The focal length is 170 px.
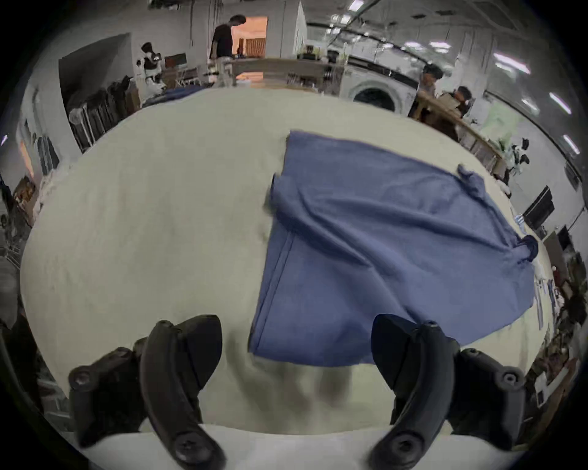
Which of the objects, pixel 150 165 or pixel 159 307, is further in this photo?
pixel 150 165

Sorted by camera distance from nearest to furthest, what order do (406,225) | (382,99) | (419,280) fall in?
(419,280), (406,225), (382,99)

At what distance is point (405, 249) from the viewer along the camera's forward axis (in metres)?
0.163

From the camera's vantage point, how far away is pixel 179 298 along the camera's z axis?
4.44 inches

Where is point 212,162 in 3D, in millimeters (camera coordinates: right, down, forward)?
(-113, -100, 211)

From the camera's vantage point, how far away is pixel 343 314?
0.402 ft

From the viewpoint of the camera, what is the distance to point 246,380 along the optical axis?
90mm

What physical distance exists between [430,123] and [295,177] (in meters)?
2.345

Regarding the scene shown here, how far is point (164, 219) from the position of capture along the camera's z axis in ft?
0.497

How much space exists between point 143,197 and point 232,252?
15.7 centimetres

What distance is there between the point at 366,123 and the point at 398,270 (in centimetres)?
45.6

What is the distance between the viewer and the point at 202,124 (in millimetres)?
293

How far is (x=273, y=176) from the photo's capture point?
0.640 ft

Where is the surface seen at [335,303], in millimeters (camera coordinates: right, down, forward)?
(32, 53, 127)

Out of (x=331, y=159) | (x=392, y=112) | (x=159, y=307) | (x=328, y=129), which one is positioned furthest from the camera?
(x=392, y=112)

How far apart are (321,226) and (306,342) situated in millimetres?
101

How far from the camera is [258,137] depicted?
0.264 metres

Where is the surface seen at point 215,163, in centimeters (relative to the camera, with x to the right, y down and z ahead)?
(-10.8, -9.8, 21.0)

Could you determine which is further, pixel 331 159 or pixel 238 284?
pixel 331 159

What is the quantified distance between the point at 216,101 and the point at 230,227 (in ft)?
1.786

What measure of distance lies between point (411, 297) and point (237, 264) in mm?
161

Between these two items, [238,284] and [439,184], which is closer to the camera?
[238,284]

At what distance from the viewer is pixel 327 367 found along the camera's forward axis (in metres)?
0.100
